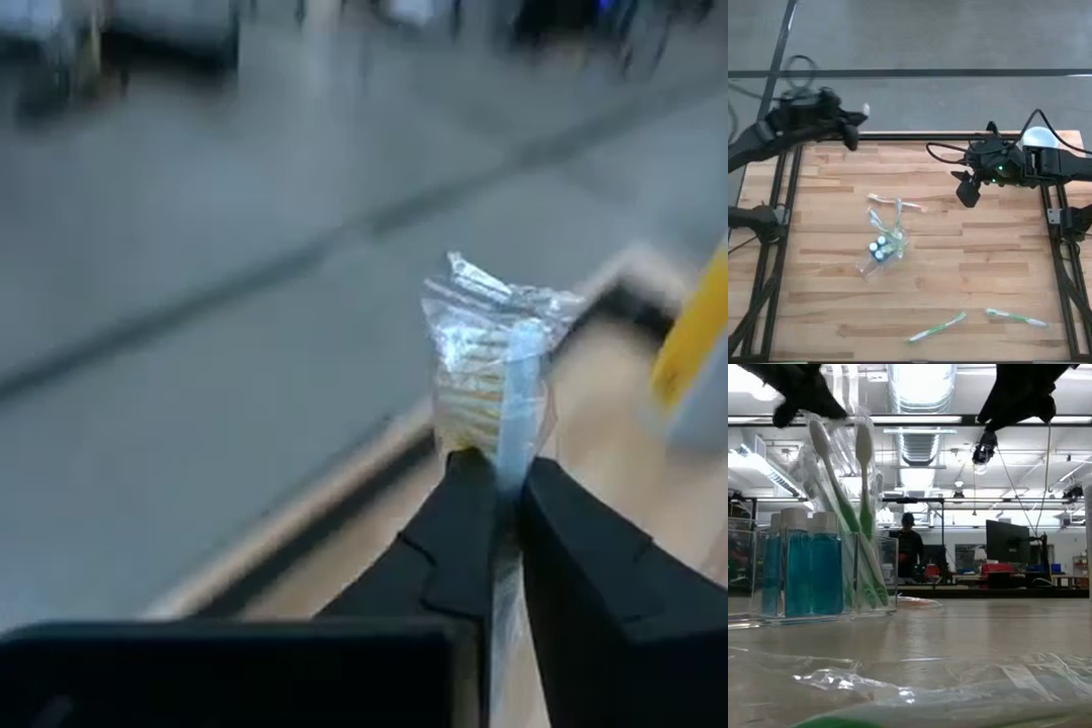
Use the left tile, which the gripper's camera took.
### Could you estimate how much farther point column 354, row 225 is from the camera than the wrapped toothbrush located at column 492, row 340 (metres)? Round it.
2.3 m

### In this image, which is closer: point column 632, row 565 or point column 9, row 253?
Point column 632, row 565

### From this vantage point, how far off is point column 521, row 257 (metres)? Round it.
2.3 m

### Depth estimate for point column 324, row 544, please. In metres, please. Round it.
0.5 m

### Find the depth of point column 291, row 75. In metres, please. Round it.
3.3 m

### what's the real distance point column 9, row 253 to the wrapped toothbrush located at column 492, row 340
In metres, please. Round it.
2.2 m

